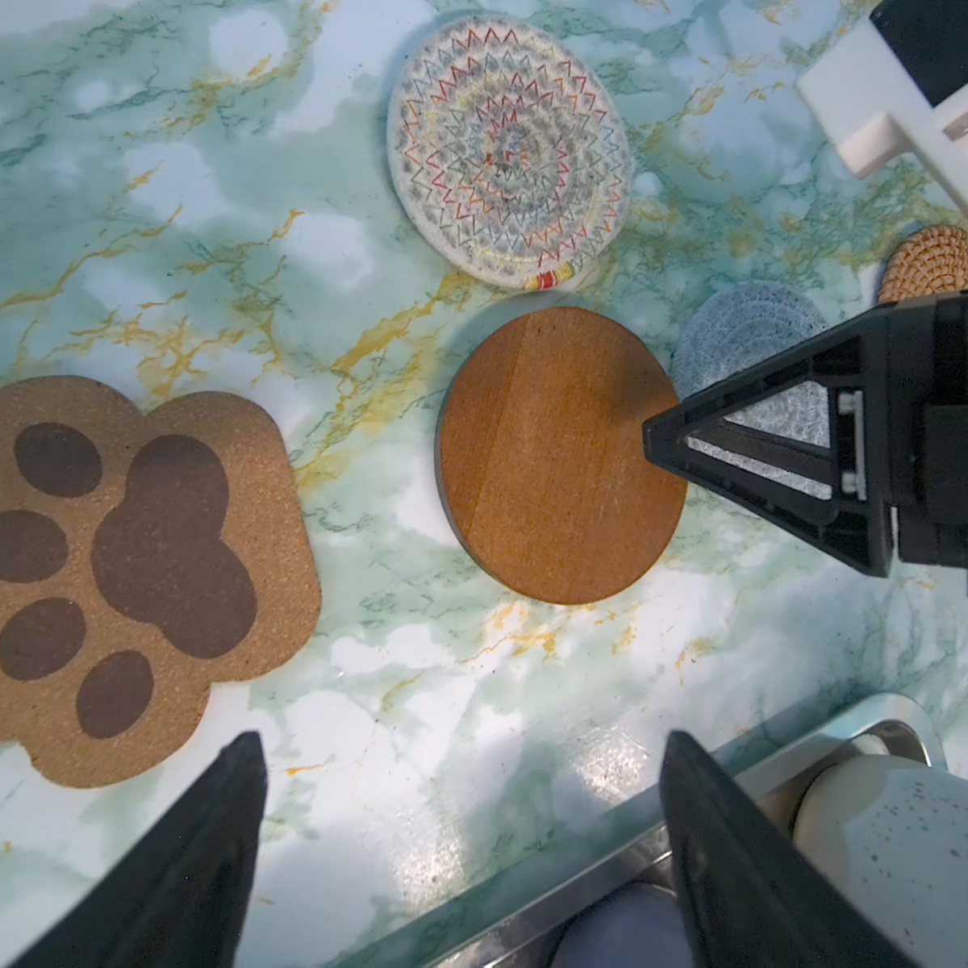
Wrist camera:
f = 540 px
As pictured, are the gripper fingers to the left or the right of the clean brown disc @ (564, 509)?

left

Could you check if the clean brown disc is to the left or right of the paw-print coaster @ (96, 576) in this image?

right

